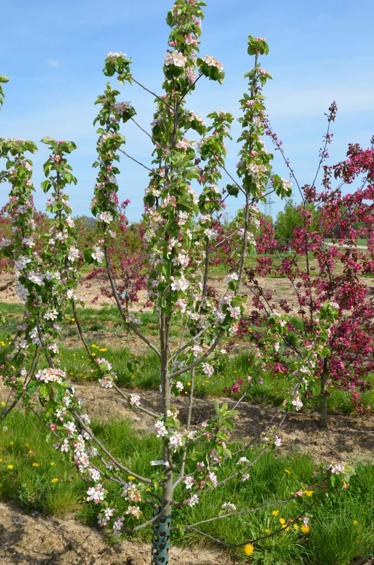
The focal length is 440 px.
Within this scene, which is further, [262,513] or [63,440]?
[262,513]

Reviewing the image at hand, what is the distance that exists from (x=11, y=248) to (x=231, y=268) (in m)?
1.89

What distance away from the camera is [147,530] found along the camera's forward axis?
332cm

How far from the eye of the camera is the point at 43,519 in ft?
11.3

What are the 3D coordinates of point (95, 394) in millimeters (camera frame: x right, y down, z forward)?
(-1152, 1409, 5622)

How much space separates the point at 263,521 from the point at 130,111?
9.60 feet

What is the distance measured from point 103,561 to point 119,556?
11 centimetres

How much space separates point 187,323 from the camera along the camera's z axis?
270 cm

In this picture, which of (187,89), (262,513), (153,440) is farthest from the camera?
(153,440)

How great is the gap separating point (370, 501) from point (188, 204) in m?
2.92

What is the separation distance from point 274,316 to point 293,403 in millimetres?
572

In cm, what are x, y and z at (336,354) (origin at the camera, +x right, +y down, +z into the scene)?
(158, 76, 469)

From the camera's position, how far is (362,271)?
15.0 ft

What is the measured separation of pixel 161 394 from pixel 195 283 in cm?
70

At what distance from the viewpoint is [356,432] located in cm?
483

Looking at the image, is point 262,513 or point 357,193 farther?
point 357,193

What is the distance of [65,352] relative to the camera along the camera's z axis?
7007mm

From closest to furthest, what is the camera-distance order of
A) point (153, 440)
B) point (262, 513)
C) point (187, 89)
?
point (187, 89) → point (262, 513) → point (153, 440)

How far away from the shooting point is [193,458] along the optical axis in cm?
251

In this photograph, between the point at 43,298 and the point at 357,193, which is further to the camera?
the point at 357,193

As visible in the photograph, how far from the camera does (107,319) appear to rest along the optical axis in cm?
977

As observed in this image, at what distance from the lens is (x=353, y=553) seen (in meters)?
3.01

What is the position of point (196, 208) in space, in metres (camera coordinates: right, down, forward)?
(0.04, -0.34, 2.05)
